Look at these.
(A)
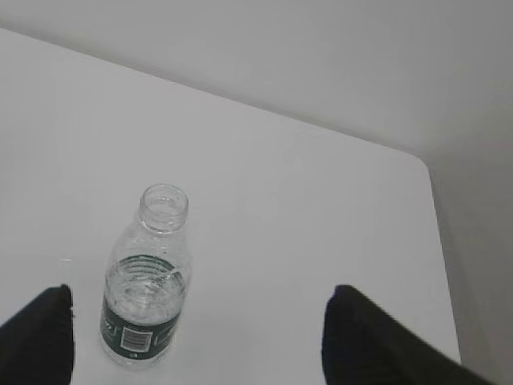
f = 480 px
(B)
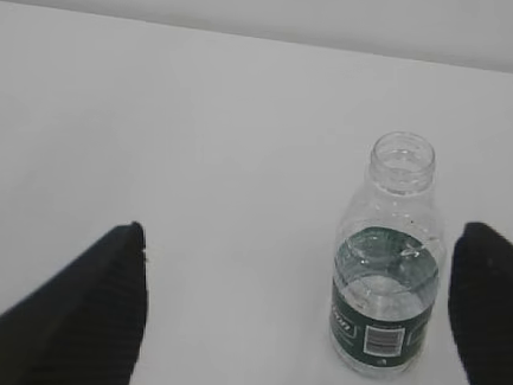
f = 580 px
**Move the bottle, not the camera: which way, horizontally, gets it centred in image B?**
Left

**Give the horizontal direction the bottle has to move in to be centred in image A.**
Right

